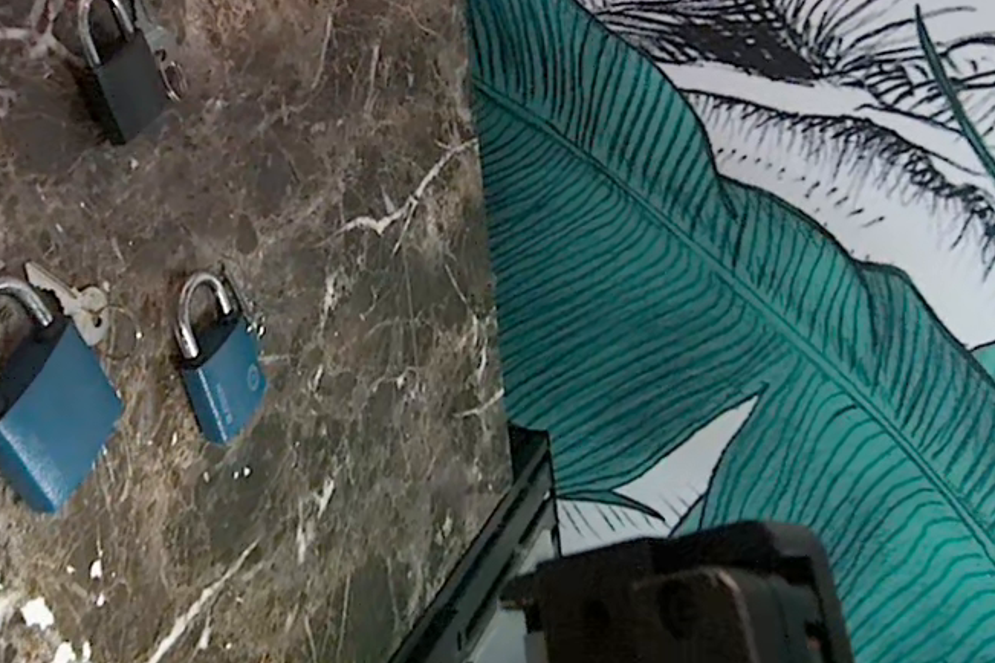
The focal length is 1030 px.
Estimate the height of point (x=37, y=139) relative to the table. 0.0 centimetres
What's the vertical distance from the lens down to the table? 25.4 centimetres
